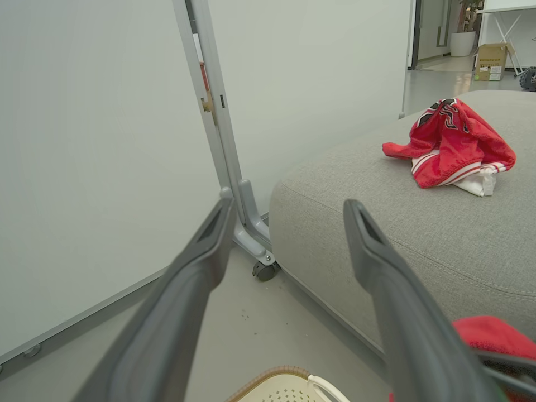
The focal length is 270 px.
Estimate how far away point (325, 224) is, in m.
0.499
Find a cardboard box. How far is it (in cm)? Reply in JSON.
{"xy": [493, 52], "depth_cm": 263.9}
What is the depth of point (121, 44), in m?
0.560
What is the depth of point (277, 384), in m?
0.436
